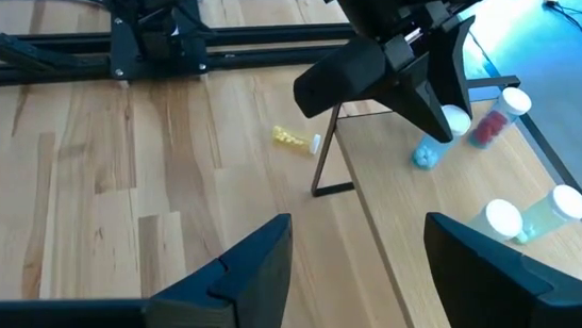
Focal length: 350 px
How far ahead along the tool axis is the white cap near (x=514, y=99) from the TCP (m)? 0.202
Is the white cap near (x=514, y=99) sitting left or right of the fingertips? right
